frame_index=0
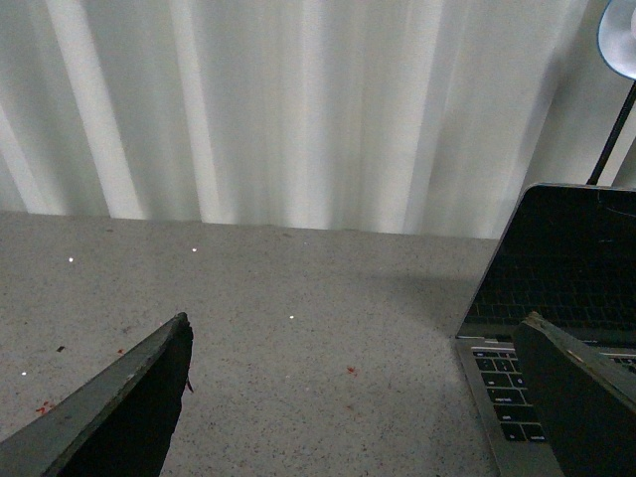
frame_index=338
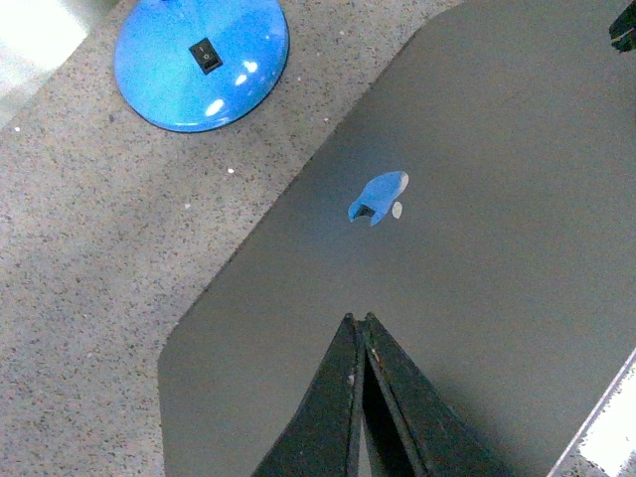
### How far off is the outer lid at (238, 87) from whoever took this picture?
11.2 in.

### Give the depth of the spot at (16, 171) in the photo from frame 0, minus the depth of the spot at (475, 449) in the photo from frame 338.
21.9 in.

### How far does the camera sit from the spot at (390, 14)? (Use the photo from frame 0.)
19.2 in.

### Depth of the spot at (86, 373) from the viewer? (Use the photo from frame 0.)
15.3 in.

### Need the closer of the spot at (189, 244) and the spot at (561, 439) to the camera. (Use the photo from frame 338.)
The spot at (561, 439).

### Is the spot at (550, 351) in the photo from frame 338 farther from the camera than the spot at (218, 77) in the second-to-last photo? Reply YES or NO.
NO.

